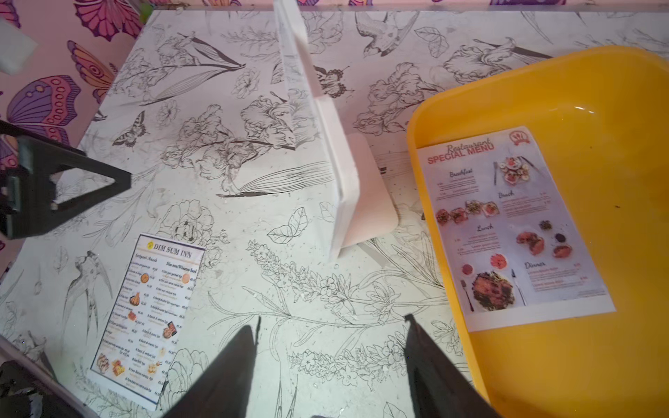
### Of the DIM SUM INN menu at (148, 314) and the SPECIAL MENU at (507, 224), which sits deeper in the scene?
The DIM SUM INN menu is farther.

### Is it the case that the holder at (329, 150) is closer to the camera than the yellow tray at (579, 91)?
yes

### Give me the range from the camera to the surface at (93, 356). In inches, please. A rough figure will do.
Maybe 14in.

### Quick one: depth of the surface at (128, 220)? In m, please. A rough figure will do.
Approximately 0.42m.

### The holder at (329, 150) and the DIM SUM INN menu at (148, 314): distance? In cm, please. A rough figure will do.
About 41cm apart.

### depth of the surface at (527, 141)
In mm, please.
Estimated at 295mm.

